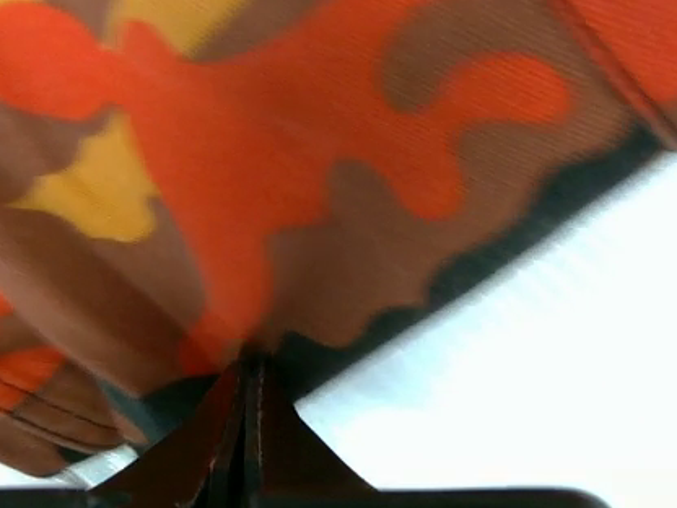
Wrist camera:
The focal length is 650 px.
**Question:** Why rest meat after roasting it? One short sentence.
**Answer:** Resting helps the meat keep its juices when it is cut.

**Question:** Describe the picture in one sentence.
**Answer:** A dark gripper is up against camouflage-patterned fabric in orange, brown, yellow and dark green, lying on a bright white surface.

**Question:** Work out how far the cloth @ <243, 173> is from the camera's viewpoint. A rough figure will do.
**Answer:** Around 12 centimetres

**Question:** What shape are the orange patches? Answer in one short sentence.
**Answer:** They are irregular blobs with rounded, curving edges.

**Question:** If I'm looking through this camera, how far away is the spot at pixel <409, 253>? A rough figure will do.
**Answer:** Around 12 centimetres

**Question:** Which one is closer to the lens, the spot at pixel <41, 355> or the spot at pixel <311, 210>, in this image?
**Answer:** The spot at pixel <311, 210>

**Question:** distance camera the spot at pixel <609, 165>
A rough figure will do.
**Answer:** Around 10 centimetres

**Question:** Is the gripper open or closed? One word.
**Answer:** Closed

